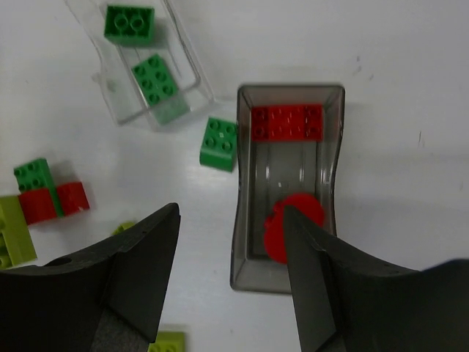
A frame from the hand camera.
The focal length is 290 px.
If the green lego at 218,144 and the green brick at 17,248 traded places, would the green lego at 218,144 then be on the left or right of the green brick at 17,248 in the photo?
left
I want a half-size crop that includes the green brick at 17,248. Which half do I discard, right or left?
right
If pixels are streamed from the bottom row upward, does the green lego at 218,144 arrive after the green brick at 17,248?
yes
